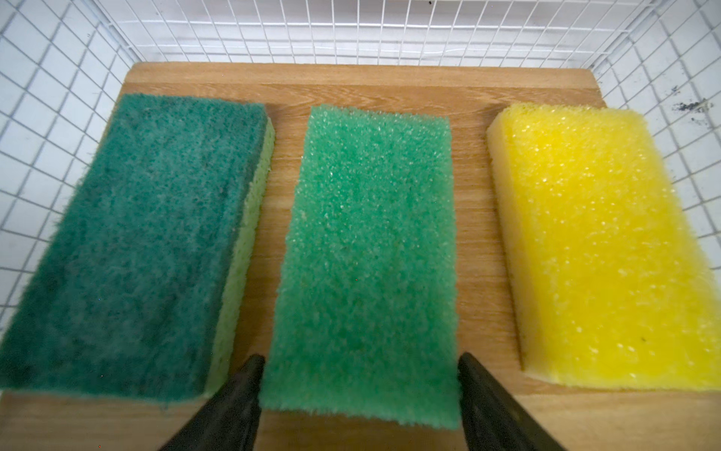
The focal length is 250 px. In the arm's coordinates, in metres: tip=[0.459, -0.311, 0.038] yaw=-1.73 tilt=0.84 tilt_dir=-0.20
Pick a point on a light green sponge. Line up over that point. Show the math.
Light green sponge: pixel (367, 242)
Spot straight below the gripper: (356, 366)
Error right in the image ≈ 0.003 m
Error up in the image ≈ 0.042 m
Image right, in the arm's axes = (cos(yaw), sin(yaw)) = (cos(-1.73), sin(-1.73)) = (-0.159, -0.987)
Image up, in the arm's axes = (-sin(yaw), cos(yaw)) = (0.987, -0.159)
Move = error right * image right + error up * image up = 0.003 * (-0.159, -0.987) + 0.042 * (0.987, -0.159) = (0.041, -0.010) m
New position = tip + move = (0.459, -0.311) + (0.041, -0.010) = (0.500, -0.321) m
Length of the move = sqrt(0.041^2 + (-0.010)^2) = 0.042 m
Already lined up (within 0.02 m)? 0.042 >= 0.02, so no
